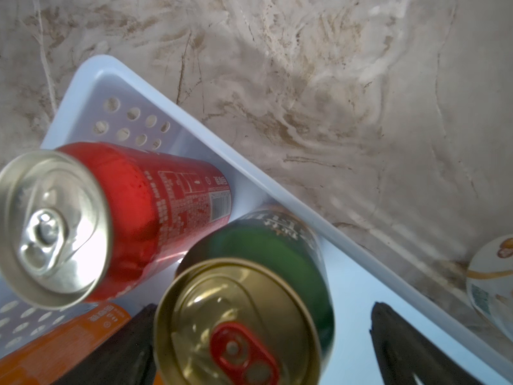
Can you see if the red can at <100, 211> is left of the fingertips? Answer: yes
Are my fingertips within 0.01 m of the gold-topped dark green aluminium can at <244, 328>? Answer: no
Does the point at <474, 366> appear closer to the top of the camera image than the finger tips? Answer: no
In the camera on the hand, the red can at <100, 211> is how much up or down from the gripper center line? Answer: 0.048 m up
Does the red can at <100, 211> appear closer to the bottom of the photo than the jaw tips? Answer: no
